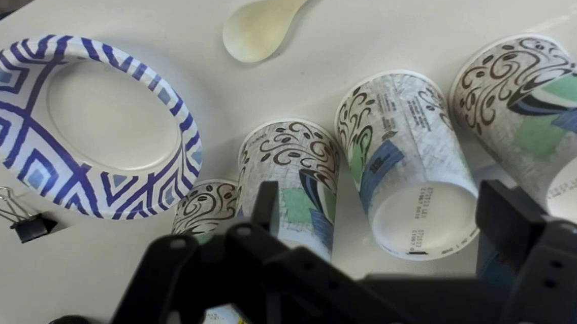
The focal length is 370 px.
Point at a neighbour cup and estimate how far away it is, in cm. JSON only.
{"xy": [415, 184], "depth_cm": 18.6}
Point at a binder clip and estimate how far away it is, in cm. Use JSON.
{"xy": [31, 226], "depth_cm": 34.6}
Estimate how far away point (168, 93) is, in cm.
24.3
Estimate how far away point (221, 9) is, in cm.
24.7
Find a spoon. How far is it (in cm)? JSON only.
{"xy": [257, 25], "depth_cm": 24.6}
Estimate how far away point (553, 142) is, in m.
0.189
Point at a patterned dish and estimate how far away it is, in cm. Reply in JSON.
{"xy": [110, 192], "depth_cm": 31.0}
